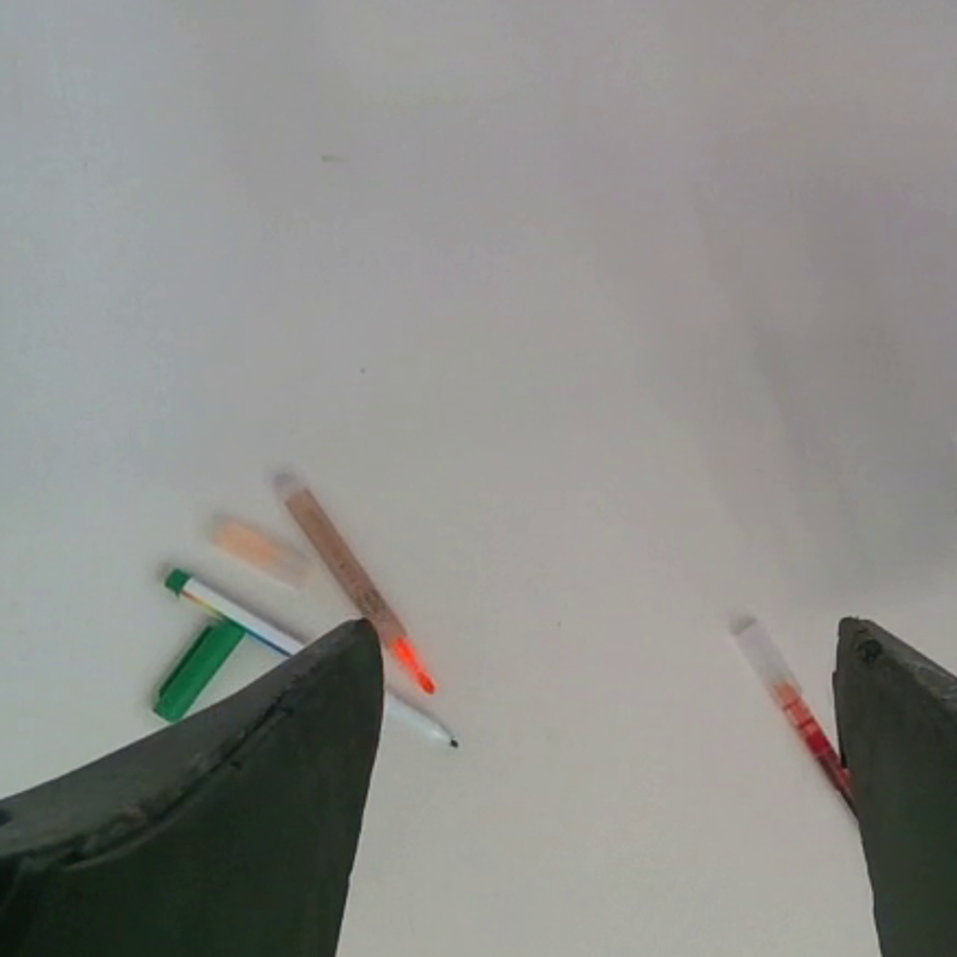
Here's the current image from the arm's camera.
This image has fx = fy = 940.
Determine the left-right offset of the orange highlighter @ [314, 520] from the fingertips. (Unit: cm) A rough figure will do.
Left: 13 centimeters.
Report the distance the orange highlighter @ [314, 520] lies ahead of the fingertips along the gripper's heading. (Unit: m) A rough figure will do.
0.18 meters.
